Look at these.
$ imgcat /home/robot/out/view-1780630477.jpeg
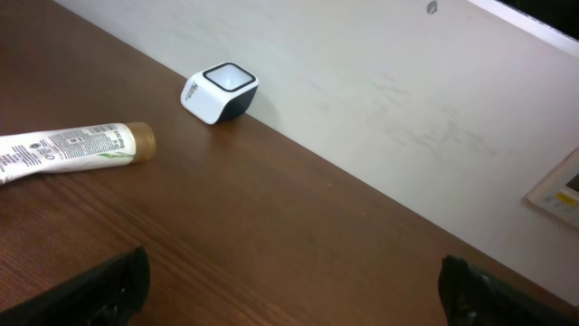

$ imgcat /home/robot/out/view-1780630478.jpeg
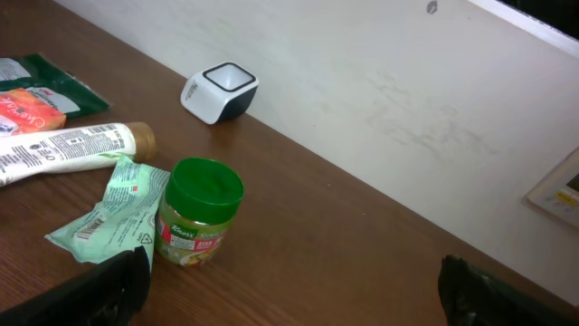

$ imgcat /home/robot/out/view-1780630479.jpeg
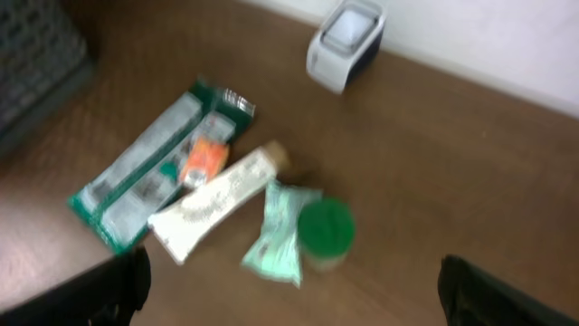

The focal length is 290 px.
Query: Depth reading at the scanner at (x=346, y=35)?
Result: It's roughly 49.2 cm from the lens.
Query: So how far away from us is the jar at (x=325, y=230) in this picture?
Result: The jar at (x=325, y=230) sits about 32.8 cm away.
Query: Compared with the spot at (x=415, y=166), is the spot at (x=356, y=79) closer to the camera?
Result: no
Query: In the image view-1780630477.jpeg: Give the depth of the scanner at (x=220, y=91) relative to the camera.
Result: The scanner at (x=220, y=91) sits about 51.4 cm away.
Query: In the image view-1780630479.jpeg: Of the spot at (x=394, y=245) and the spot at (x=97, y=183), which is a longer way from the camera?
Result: My answer is the spot at (x=97, y=183).
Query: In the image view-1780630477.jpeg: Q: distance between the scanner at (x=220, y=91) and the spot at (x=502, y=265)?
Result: ~67.6 cm
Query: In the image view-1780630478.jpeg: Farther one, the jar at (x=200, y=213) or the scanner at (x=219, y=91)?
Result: The more distant is the scanner.
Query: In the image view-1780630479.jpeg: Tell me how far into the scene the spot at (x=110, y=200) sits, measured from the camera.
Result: Its depth is about 45.3 cm.
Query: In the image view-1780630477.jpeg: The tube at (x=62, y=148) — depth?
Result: Close to 27.5 cm.
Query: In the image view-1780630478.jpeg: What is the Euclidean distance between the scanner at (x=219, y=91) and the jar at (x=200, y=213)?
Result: I'd say 32.4 cm.
